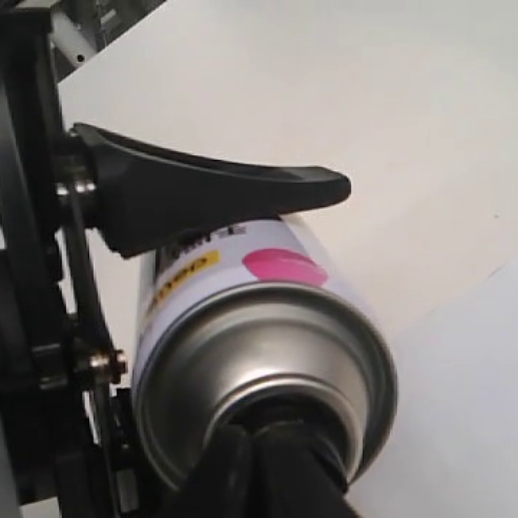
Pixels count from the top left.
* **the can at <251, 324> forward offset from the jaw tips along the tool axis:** 42 mm.
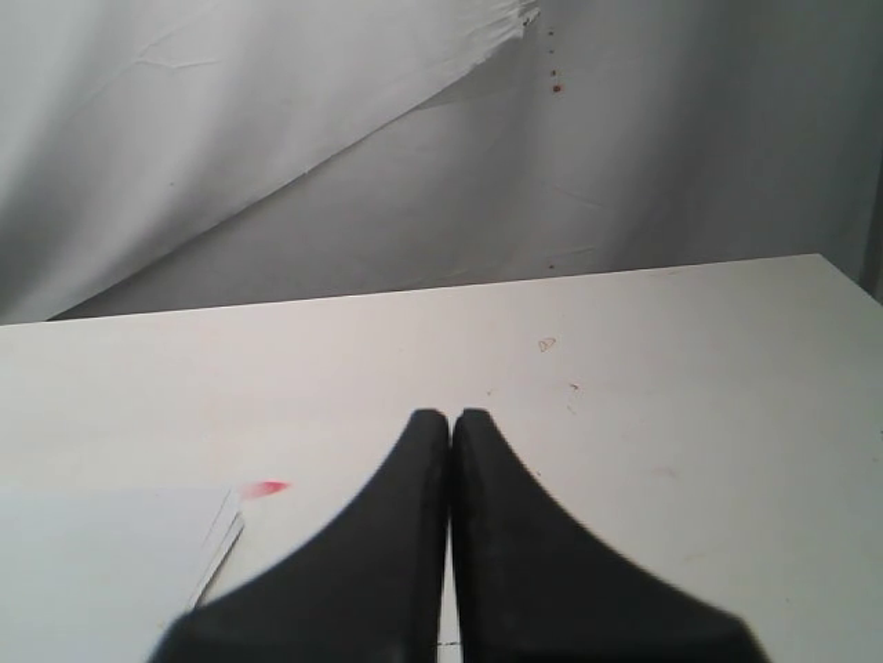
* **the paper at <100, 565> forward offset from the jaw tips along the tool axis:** 221 mm.
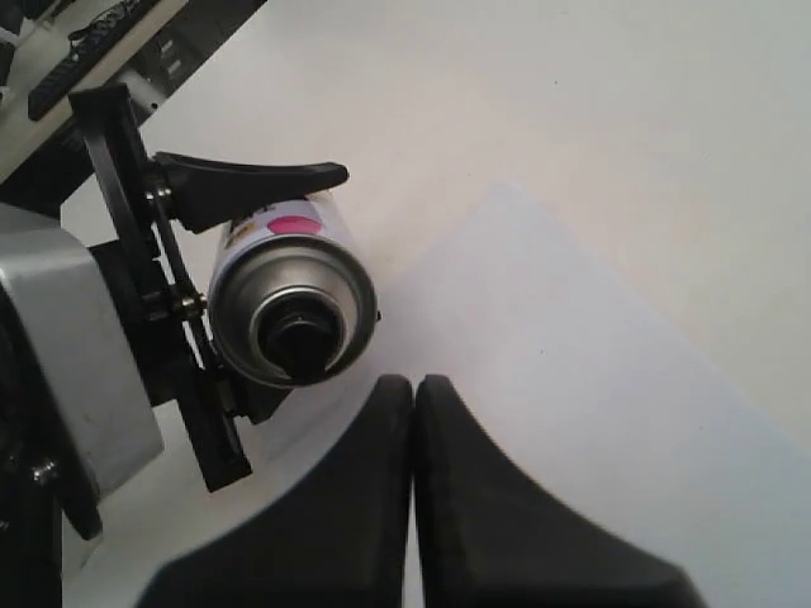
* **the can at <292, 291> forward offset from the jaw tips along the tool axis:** 109 mm.
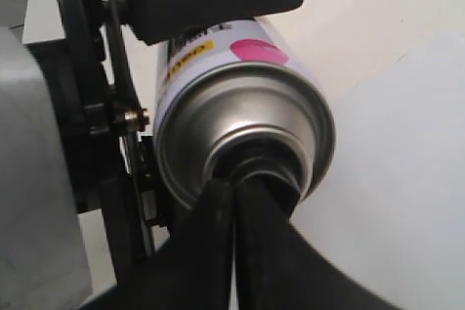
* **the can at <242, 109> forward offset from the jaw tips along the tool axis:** 40 mm.
